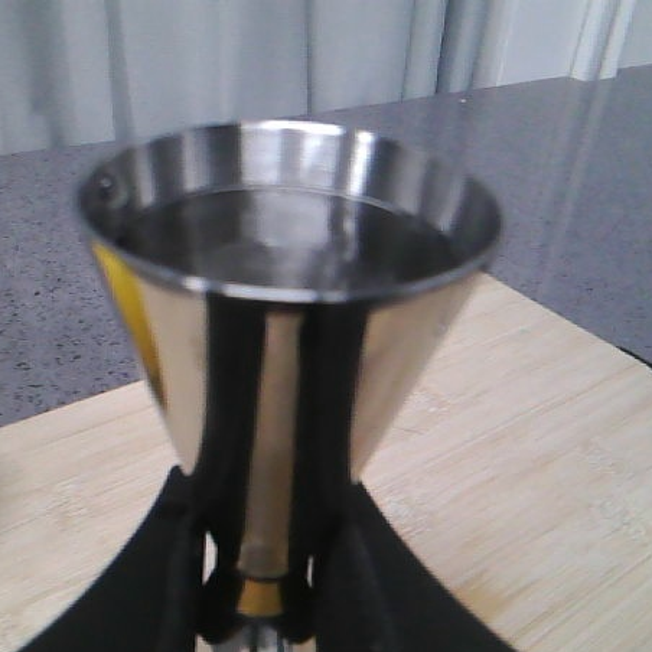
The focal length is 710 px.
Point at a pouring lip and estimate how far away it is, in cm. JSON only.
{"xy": [103, 201], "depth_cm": 8.5}
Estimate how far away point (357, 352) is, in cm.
6.7
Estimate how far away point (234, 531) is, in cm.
8.8
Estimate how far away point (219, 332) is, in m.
0.066
